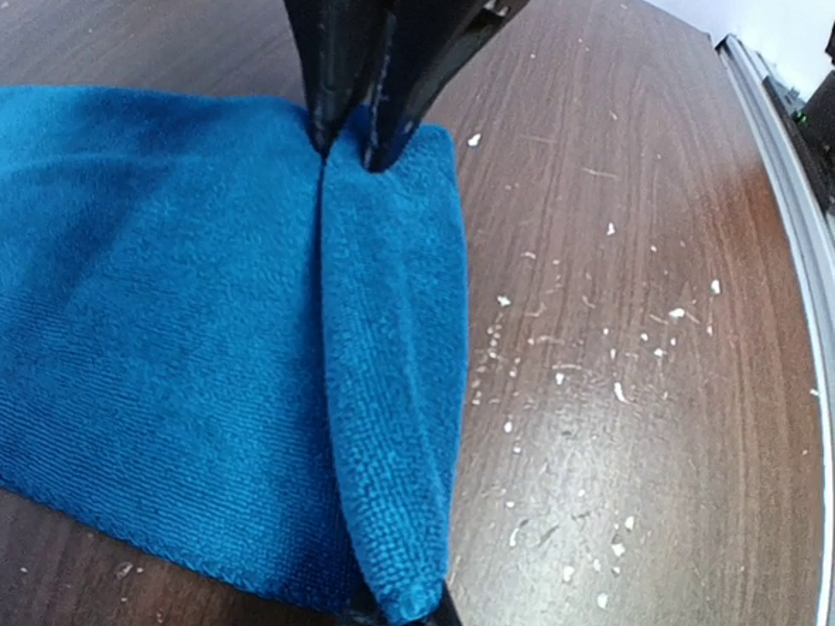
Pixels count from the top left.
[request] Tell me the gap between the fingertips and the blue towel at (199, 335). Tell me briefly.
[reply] My estimate: 0.074 m.
